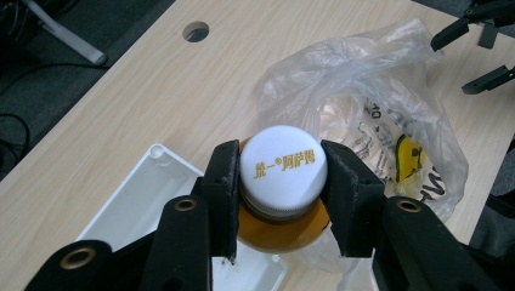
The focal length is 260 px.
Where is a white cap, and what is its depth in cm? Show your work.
Position in the image: (283, 164)
Edges: (284, 126), (284, 218)
Apparent size = 218 - 126 = 92 px
Real size ~ 3.3 cm
Distance from the camera = focal length * real size / apparent size = 260 * 3.3 / 92 = 9.3 cm
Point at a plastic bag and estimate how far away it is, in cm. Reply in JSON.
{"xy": [344, 90], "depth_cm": 37.5}
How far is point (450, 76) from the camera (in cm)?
40.4
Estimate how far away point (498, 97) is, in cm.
38.5
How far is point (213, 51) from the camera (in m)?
0.459
